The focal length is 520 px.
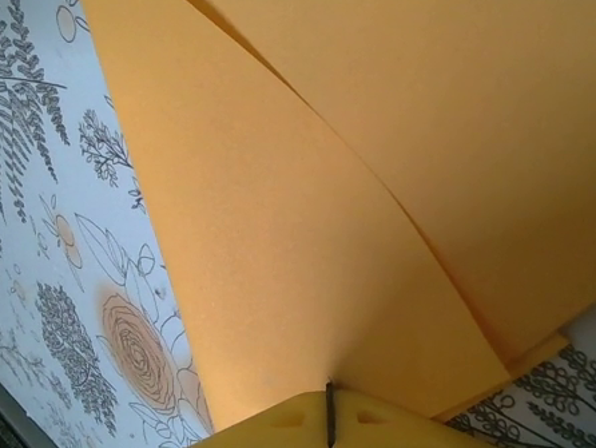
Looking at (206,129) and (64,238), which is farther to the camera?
(64,238)

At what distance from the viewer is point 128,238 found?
0.132 meters

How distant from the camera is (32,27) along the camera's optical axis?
13.0 centimetres

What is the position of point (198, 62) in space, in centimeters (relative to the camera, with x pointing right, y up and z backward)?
(-1.6, 2.6, -8.6)

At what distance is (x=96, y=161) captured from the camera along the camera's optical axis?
130 millimetres

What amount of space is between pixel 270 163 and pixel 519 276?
0.040 metres

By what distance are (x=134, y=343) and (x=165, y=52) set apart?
0.093m

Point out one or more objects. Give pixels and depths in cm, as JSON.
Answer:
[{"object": "paper", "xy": [426, 98], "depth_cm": 6.0}]

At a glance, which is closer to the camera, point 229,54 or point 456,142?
point 456,142

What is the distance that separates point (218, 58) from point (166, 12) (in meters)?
0.014

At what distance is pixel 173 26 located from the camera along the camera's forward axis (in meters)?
0.087

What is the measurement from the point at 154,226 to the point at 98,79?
35 mm

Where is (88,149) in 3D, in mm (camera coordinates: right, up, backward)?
(-52, 19, -131)

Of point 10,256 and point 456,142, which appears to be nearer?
point 456,142

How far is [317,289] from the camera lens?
84 mm

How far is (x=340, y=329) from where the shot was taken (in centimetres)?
8.4

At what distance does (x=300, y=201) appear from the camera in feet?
0.262

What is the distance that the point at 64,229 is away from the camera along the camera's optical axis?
16.2cm
